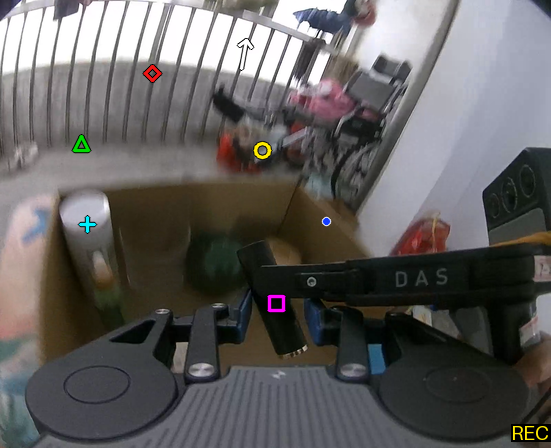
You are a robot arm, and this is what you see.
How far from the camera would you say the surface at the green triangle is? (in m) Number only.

1.31

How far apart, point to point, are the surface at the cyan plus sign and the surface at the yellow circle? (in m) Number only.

1.10

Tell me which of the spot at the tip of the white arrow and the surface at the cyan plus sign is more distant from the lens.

spot at the tip of the white arrow

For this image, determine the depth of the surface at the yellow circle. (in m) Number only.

1.19

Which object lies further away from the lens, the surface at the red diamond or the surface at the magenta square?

surface at the red diamond

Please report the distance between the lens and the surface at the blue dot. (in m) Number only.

0.34

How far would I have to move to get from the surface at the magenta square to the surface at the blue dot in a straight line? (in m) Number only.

0.22

